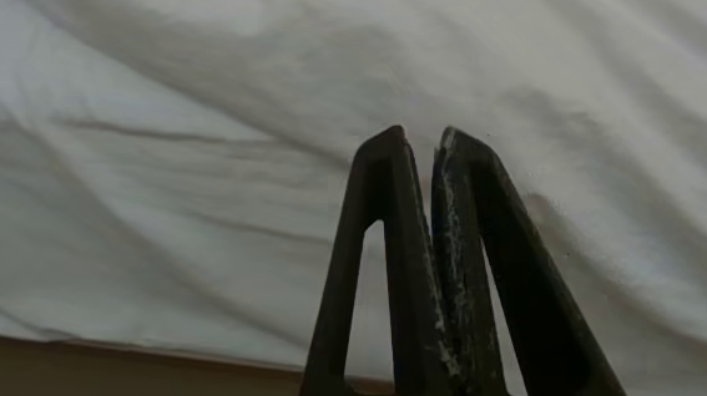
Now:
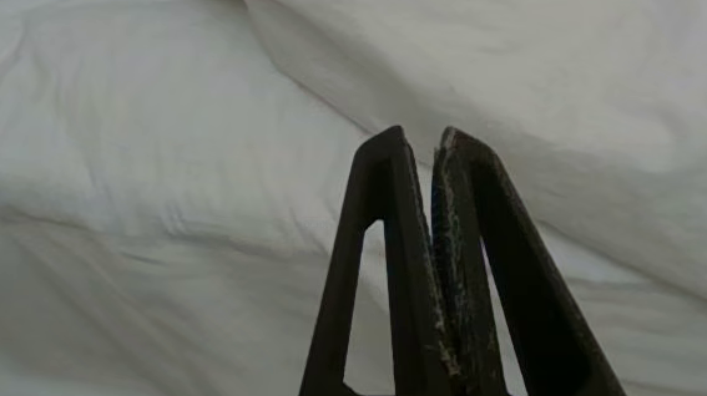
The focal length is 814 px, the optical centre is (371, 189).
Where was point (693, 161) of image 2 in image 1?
[278, 27]
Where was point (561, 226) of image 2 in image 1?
[193, 89]
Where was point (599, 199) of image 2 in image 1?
[213, 64]
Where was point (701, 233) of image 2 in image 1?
[293, 89]
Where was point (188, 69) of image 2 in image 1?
out of view
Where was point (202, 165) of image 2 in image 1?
out of view
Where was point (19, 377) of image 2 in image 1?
out of view
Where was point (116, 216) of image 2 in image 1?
out of view
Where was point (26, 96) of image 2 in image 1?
out of view
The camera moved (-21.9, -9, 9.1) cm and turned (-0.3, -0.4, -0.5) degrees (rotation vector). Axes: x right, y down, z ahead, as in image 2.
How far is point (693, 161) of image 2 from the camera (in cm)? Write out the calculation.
Match in image 1: (278, 27)
Lens distortion: small
With the camera's turn undone = (278, 27) rotated by (0.3, 0.4, 0.5) degrees = (285, 22)
Shift in x = 285 - 693 = -408 px
Pixels from centre = 285 - 371 = -86 px
Depth = (focal length * move right - pixels from centre * move ahead) / shift = (814 * (-21.9) - (-86) * 9.1) / (-408) = (-17826.6 - (-782.6)) / (-408) = -17044 / (-408) = 41.8 cm
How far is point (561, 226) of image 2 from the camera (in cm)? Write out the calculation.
Match in image 1: (193, 89)
Lens distortion: small
With the camera's turn undone = (193, 89) rotated by (0.3, 0.4, 0.5) degrees = (200, 83)
Shift in x = 200 - 561 = -361 px
Pixels from centre = 200 - 371 = -171 px
Depth = (focal length * move right - pixels from centre * move ahead) / shift = (814 * (-21.9) - (-171) * 9.1) / (-361) = (-17826.6 - (-1556.1)) / (-361) = -16270.5 / (-361) = 45.1 cm
